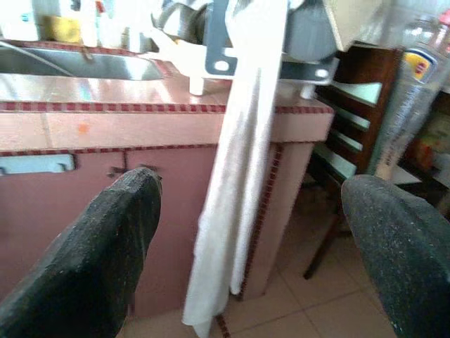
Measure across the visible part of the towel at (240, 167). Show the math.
Real size ~ 10.3 cm
Edges: (214, 164), (264, 171)
Size in the image = sqrt((264 - 214)**2 + (171 - 164)**2) = 50 px
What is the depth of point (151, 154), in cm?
58.4
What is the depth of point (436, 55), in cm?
84.4
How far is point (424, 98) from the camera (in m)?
0.872
